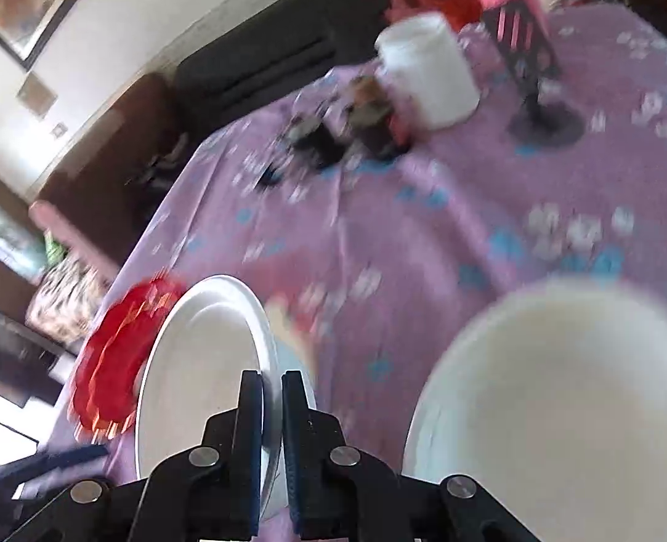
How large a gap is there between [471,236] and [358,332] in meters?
0.118

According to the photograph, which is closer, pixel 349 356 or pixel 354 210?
pixel 349 356

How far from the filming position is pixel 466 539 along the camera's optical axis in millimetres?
53

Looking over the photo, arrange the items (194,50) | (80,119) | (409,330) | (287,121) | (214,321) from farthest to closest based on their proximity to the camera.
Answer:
(80,119), (194,50), (287,121), (409,330), (214,321)

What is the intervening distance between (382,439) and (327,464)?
17.0 cm

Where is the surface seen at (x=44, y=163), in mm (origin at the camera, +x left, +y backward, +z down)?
(2249, -2268, -901)

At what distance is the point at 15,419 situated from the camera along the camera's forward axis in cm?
199.2

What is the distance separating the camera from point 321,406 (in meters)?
0.268

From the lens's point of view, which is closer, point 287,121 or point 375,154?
point 375,154

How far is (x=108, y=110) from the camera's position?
56.30 inches

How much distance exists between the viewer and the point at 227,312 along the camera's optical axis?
18.2cm

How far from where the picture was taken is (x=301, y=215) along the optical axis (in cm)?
42.5

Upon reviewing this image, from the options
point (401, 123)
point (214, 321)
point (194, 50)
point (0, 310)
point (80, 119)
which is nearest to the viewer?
point (214, 321)

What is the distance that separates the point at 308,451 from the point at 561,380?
168mm

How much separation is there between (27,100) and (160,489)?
2.938m

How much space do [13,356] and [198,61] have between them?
4.764 ft

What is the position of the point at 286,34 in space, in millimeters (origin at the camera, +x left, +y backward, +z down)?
(145, -1297, -951)

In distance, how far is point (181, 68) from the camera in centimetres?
151.7

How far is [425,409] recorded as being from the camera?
0.580 ft

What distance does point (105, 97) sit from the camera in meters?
1.826

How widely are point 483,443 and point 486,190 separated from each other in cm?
21.0

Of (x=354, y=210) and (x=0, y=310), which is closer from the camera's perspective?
(x=354, y=210)

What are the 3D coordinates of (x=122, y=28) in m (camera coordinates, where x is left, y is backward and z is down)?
(1.037, -1.465, -1.319)
